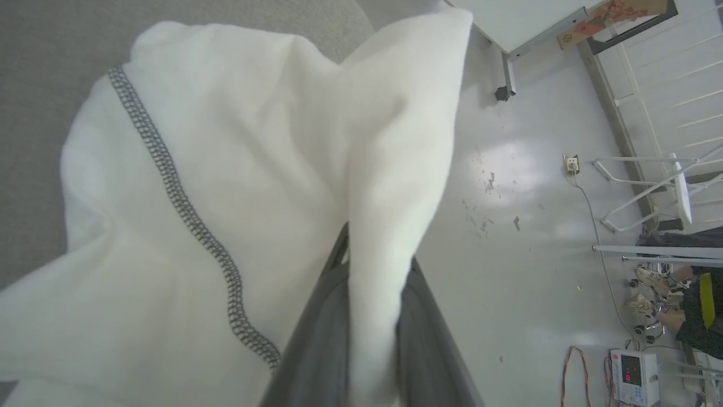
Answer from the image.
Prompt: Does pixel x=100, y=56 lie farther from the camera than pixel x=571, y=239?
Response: Nope

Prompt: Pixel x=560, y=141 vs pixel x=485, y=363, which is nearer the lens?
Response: Pixel x=485, y=363

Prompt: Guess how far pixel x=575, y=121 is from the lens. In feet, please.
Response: 5.8 feet

